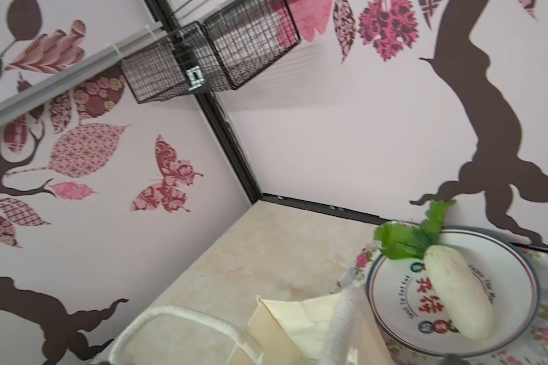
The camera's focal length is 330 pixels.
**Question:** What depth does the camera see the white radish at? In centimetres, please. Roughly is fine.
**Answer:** Maybe 39 cm.

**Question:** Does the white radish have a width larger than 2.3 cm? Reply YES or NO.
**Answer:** YES

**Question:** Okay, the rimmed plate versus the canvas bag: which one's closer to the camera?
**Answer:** The canvas bag, by the look of it.

